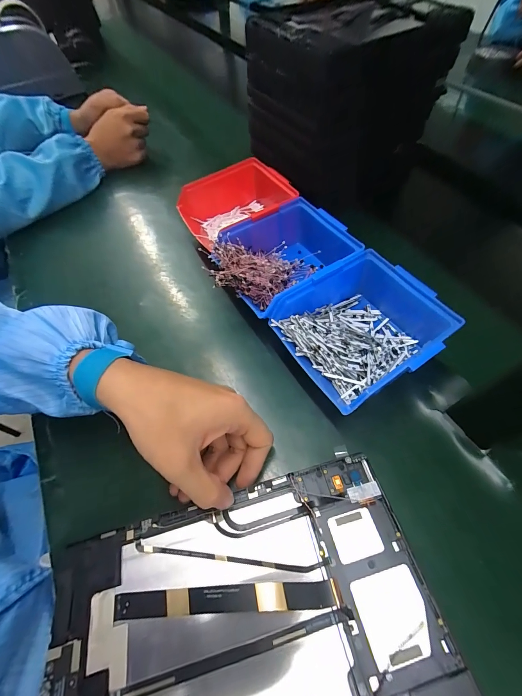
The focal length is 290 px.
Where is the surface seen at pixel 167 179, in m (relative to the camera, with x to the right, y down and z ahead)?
(-0.171, -0.311, 0.538)

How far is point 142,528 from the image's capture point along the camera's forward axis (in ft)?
0.738

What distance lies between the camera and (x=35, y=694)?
0.246m

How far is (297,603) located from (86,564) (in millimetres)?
151

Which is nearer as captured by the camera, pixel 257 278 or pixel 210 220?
pixel 257 278

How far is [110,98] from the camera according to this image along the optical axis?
520 mm

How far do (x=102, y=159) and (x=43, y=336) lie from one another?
45.4cm

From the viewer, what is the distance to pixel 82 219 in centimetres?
49.1

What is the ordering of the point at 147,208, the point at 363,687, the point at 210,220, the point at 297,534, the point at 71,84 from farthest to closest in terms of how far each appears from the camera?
the point at 71,84 > the point at 147,208 > the point at 210,220 > the point at 297,534 > the point at 363,687

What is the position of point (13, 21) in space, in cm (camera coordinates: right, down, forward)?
(-53.6, -70.9, 63.2)

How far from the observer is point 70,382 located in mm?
222

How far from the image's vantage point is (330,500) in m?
0.225

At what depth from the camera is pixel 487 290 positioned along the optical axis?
56.4 centimetres

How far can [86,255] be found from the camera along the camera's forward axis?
1.714ft

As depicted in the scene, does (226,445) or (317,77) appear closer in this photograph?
(226,445)

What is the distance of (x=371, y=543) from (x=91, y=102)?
767mm

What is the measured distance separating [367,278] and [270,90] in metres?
0.276

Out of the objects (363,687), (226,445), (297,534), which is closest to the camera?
(363,687)

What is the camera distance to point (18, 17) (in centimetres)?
62.4

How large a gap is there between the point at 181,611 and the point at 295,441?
5.88 inches

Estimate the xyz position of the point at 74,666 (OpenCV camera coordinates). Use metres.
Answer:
(-0.112, 0.192, 0.183)

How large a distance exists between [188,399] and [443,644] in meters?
0.214
